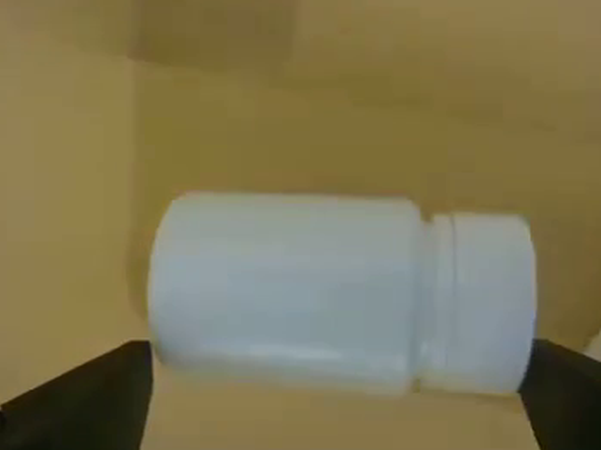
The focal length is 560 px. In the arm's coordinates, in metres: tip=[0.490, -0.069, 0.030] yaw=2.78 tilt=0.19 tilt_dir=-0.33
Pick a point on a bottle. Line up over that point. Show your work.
Bottle: pixel (345, 316)
Where the gripper would land: (354, 287)
Error right in the picture ≈ 0.003 m
Error up in the picture ≈ 0.021 m, ignoring height (the point only appears below the landing spot because of the viewpoint)
Picture right, in the arm's axes = (cos(yaw), sin(yaw)) = (cos(2.78), sin(2.78)) = (-0.935, 0.354)
Picture up, in the arm's axes = (-sin(yaw), cos(yaw)) = (-0.354, -0.935)
Move = error right · picture right + error up · picture up = 0.003 · (-0.935, 0.354) + 0.021 · (-0.354, -0.935) = (-0.010, -0.019) m
Target = tip + move = (0.490, -0.069) + (-0.010, -0.019) = (0.480, -0.088) m
Distance to move = √((-0.010)² + (-0.019)²) = 0.021 m
Lined up to begin with (within 0.02 m)? 0.021 ≥ 0.02, so no
